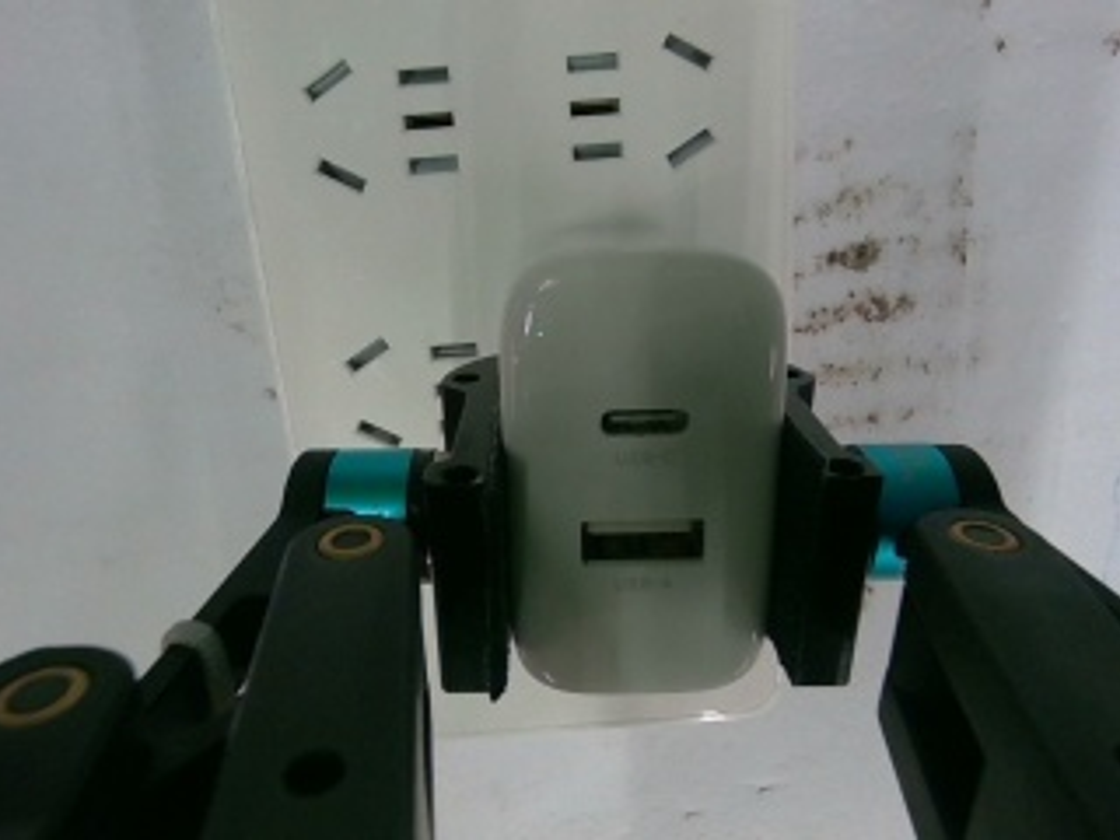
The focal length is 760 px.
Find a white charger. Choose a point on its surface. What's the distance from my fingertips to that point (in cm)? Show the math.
Where the fingertips would meet: at (605, 463), depth ≈ 11.2 cm
White charger: at (642, 341), depth ≈ 8.4 cm
Ahead = object depth - fingertip depth = 8.4 - 11.2 = -2.8 cm
Right of the fingertips ≈ 0.2 cm
Down from the fingertips ≈ -1.5 cm
Total distance = √(ahead² + right² + down²) = √((-2.8)² + 0.2² + (-1.5)²) = 3.2 cm
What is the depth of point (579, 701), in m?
0.144
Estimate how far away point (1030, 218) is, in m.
0.148
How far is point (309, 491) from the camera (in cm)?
8.8
